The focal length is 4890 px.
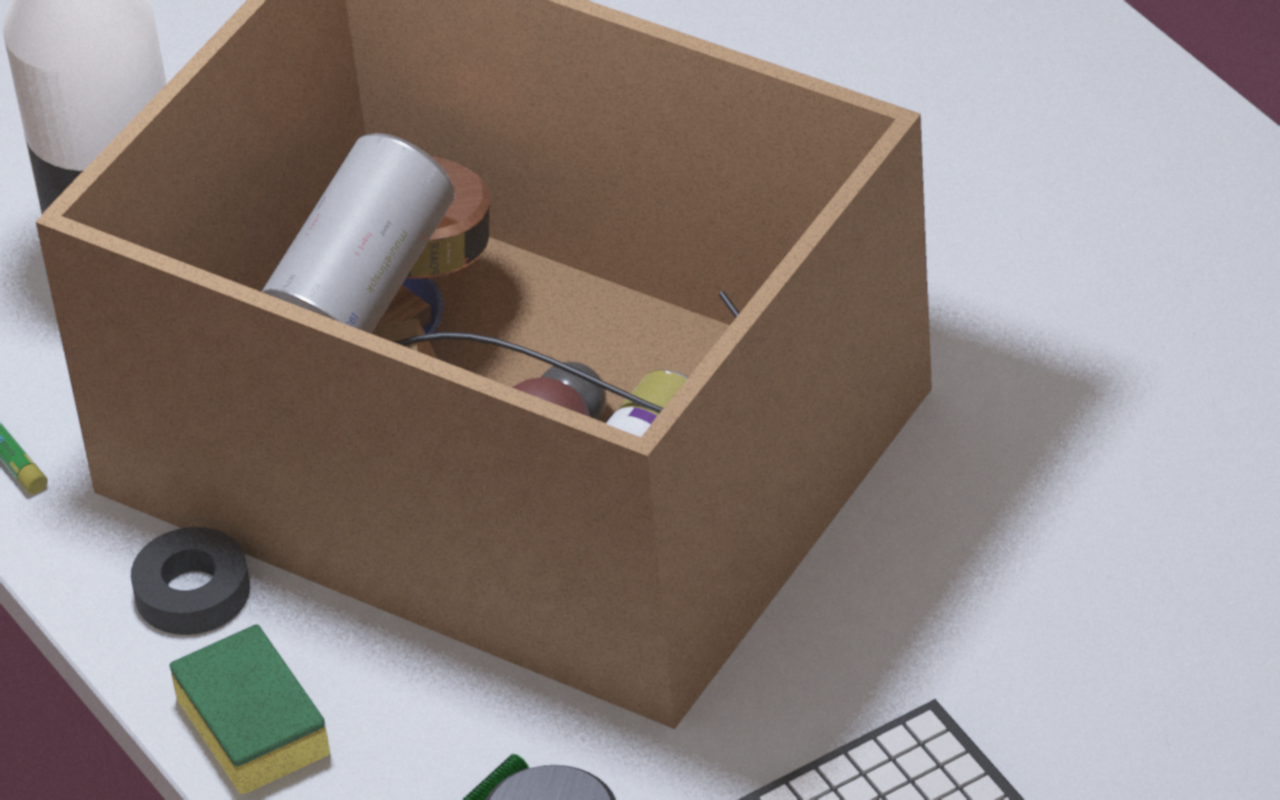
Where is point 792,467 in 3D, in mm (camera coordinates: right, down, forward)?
(86, 38, 2751)

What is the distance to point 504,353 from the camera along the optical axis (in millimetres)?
2942

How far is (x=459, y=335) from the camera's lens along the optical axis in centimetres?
285.0

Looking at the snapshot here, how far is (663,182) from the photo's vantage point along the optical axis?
2890mm

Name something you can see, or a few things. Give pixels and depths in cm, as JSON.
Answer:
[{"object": "sponge", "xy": [249, 708], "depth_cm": 271.9}]

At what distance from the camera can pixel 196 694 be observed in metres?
2.729

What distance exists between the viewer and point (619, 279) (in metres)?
2.974

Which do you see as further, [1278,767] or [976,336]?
[976,336]

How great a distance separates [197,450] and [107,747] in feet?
3.455

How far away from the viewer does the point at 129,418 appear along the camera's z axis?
9.235 ft

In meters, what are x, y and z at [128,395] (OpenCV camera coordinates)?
(-0.293, -0.003, 2.799)

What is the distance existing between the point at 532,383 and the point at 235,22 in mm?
274

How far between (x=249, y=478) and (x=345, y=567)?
75 millimetres

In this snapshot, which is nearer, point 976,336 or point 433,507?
point 433,507

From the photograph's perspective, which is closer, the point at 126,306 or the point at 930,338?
the point at 126,306

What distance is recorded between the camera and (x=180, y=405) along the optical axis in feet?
9.112

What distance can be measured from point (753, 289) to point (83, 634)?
448 millimetres

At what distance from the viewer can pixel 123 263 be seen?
2713 mm
